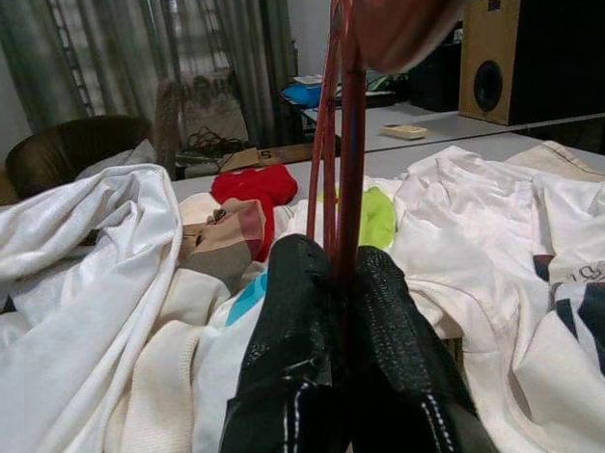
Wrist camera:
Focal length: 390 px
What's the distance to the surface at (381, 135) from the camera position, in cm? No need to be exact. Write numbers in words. Eighty-eight centimetres.
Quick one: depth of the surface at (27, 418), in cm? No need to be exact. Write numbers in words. Nineteen centimetres.
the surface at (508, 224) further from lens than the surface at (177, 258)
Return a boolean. True
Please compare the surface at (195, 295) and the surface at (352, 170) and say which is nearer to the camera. The surface at (352, 170).
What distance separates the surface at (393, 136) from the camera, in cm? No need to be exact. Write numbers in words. Eighty-six centimetres.
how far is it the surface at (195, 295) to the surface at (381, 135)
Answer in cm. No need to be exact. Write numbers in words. Seventy-four centimetres.
